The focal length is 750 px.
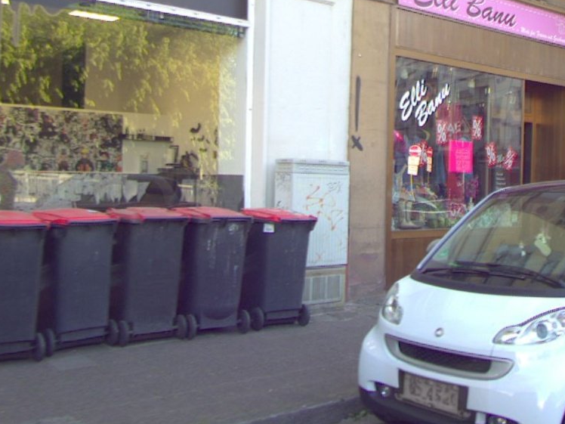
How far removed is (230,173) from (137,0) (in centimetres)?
201

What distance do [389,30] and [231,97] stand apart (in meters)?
2.04

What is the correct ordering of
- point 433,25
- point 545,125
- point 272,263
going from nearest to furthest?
point 272,263, point 433,25, point 545,125

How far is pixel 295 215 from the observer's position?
672cm

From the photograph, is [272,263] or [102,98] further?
[102,98]

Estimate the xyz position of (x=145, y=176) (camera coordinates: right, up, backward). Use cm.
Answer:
(-190, 47, -1049)

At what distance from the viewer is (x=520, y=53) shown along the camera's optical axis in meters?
10.1

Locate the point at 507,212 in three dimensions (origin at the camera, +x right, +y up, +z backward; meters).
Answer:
(1.46, -0.01, -4.80)

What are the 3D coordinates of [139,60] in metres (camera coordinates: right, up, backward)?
(-2.18, 2.22, -11.50)

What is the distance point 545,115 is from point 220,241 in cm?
700

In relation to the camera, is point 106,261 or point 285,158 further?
point 285,158

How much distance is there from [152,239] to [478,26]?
5.57 metres

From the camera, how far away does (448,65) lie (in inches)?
397

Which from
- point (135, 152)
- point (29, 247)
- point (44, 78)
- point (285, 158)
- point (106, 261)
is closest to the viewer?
point (29, 247)

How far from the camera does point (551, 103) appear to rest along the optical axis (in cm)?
1128

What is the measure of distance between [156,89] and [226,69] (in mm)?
3219

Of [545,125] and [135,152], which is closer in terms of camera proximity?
[135,152]

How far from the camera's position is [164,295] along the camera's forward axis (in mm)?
6254

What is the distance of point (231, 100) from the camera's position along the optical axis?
8.05m

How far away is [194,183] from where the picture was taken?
1010cm

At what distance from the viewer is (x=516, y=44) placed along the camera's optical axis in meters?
10.0

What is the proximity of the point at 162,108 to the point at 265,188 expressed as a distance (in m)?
3.77

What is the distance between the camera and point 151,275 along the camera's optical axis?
615cm
